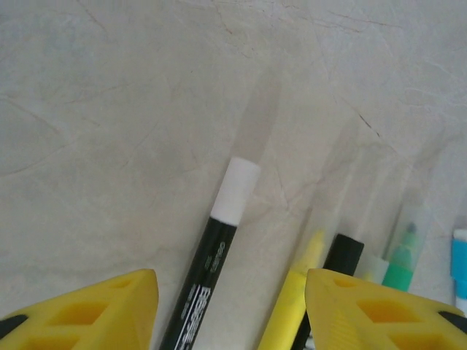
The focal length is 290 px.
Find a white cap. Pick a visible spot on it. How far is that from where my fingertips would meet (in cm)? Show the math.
Where the fingertips would meet: pixel (231, 284), depth ≈ 9.3 cm
White cap: pixel (242, 174), depth ≈ 15.0 cm
Ahead = object depth - fingertip depth = 15.0 - 9.3 = 5.7 cm
Right of the fingertips ≈ 0.6 cm
Down from the fingertips ≈ -3.6 cm
Distance = sqrt(ahead^2 + right^2 + down^2) = sqrt(5.7^2 + 0.6^2 + (-3.6)^2) = 6.8 cm
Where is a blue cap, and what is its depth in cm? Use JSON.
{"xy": [460, 246], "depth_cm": 17.2}
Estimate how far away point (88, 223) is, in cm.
13.6
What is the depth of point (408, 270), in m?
0.156
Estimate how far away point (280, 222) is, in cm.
15.5
